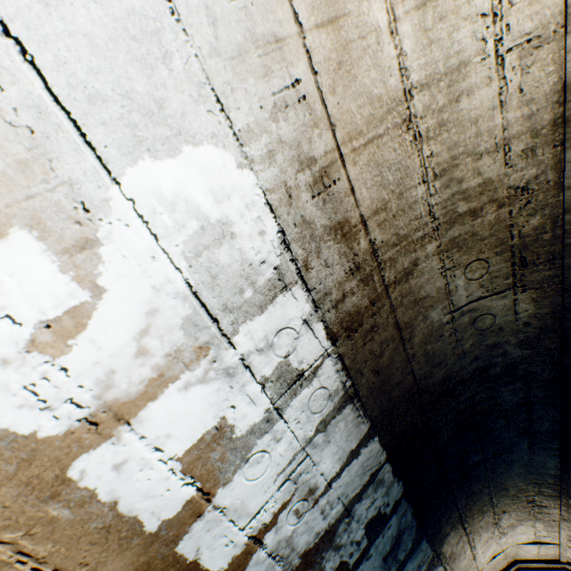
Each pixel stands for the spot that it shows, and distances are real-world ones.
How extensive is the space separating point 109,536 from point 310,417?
0.70 metres

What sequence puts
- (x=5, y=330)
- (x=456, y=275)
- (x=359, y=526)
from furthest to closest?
(x=359, y=526) > (x=456, y=275) > (x=5, y=330)

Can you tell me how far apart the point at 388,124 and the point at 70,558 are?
1600 mm

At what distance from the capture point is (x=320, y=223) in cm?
100

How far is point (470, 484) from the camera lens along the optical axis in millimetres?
2139

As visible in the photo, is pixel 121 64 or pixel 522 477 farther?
pixel 522 477

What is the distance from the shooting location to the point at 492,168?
1.15 metres

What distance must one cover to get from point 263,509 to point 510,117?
68.1 inches

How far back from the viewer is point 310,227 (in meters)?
0.98

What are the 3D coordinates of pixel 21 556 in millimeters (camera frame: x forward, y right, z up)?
(670, -619, -635)

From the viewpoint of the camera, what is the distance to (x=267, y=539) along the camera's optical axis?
111 cm

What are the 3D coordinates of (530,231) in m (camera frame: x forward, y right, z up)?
(1.26, 1.08, 0.24)

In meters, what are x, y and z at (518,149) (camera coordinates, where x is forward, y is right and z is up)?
(1.10, 0.90, 0.53)

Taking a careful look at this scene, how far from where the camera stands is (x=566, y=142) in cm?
105

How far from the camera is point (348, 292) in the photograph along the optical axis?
3.72 ft

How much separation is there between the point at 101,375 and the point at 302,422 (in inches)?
28.8

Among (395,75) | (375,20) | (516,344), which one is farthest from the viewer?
(516,344)

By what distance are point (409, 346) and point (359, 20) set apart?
4.26 feet

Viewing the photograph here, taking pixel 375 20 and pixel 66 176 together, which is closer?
pixel 66 176

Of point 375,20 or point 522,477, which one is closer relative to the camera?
point 375,20

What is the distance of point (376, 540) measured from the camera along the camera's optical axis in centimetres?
159

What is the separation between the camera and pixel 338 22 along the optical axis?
2.84 ft

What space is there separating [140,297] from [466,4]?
1338 mm
